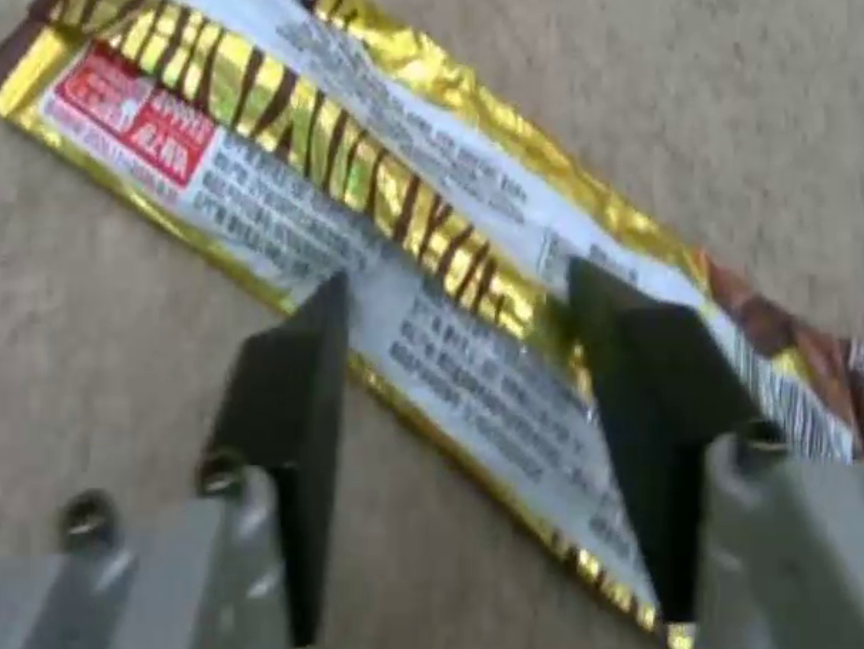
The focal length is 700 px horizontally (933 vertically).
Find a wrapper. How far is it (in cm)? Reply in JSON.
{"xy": [297, 131], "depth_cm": 14.5}
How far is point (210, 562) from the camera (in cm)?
6.8
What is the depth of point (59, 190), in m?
0.136
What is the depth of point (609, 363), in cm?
10.5
